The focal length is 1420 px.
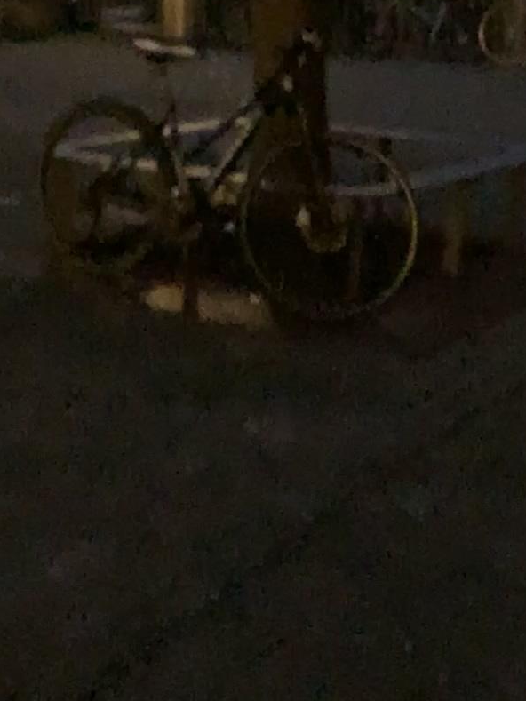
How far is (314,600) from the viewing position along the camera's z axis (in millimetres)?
2960

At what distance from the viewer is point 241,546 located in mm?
3202

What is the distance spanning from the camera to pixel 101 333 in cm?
479

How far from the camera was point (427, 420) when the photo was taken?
13.4 ft

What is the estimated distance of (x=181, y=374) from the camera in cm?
441

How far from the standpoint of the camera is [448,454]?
384cm
